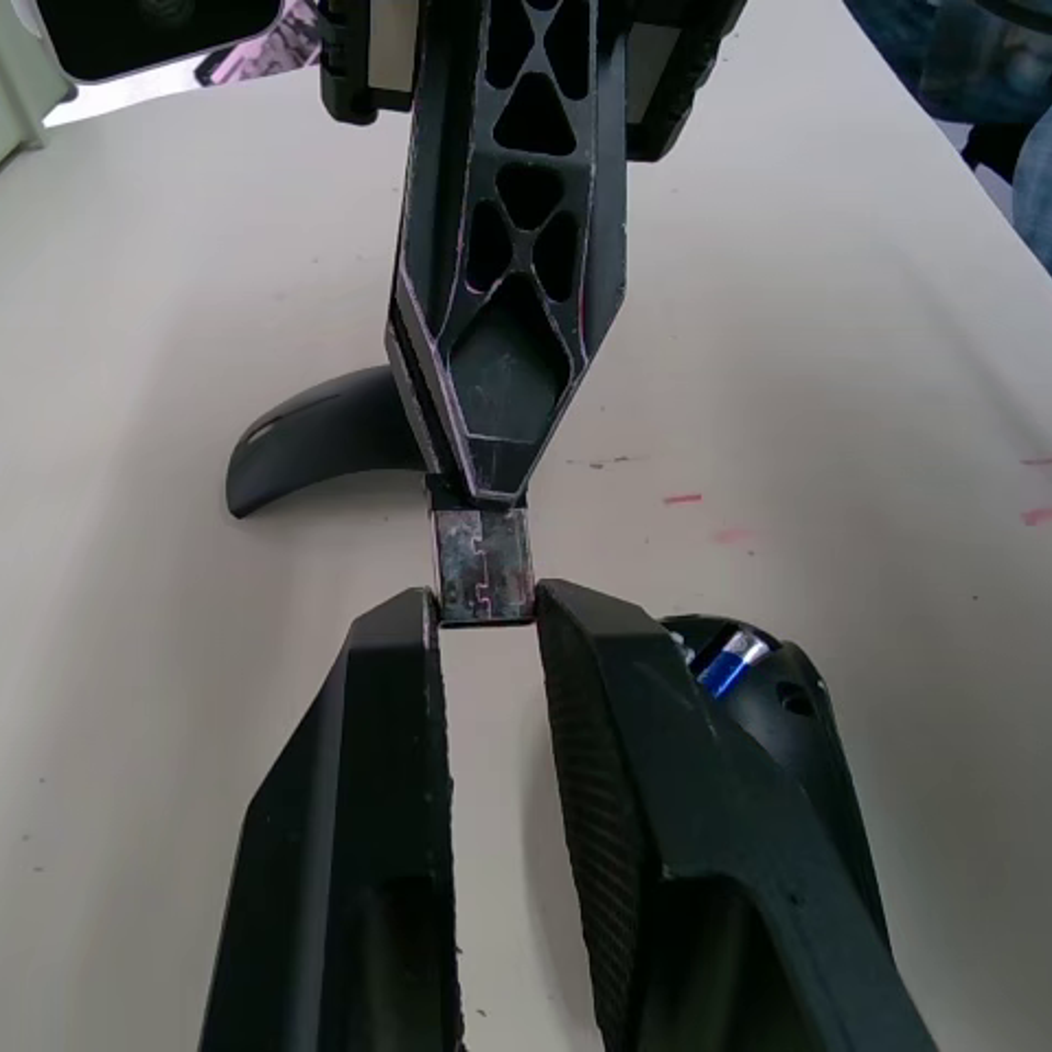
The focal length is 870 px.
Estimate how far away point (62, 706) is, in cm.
26.6
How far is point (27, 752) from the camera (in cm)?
25.7
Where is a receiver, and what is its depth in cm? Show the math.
Location: (481, 566)
Opposite edges: (481, 512), (486, 626)
Size in pixels = √((486 - 481)² + (626 - 512)²) = 114 px
Actual size ≈ 1.4 cm
Depth = focal length · actual size / size in pixels = 870 · 1.4 / 114 = 10.7 cm
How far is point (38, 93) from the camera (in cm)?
62.3
